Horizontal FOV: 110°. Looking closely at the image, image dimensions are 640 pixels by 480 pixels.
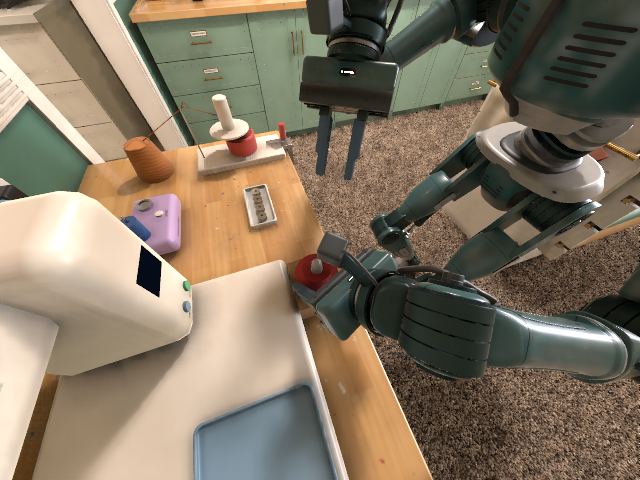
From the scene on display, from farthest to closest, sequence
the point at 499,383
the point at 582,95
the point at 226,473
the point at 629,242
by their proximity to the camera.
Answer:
the point at 629,242 → the point at 499,383 → the point at 582,95 → the point at 226,473

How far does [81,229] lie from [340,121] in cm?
230.0

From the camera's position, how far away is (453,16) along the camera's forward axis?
0.450 m

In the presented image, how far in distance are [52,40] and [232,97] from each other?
3.023ft

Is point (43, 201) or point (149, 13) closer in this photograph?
point (43, 201)

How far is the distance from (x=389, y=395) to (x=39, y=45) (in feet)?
7.399

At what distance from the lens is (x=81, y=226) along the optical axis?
0.187 meters

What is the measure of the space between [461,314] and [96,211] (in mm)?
314

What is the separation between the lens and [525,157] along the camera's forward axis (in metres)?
0.554

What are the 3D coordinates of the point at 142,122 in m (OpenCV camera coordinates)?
(-1.606, -1.063, 2.039)

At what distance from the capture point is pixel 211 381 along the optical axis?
302 mm

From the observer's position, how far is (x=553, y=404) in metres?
0.932

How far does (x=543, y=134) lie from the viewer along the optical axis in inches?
19.22

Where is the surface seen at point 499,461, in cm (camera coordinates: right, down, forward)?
(66.6, 82.1, 83.6)

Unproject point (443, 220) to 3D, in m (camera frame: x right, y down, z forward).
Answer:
(0.822, -0.130, 1.500)

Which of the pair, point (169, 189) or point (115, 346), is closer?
point (115, 346)

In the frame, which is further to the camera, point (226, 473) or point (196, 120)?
point (196, 120)

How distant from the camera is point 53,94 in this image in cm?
138.2

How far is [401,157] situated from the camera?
6.250ft

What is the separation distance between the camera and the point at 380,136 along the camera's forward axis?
209.2cm

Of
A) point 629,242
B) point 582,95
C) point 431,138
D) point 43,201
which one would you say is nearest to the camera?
point 43,201

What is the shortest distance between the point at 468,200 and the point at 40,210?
1619mm

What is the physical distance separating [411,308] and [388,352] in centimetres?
101.3
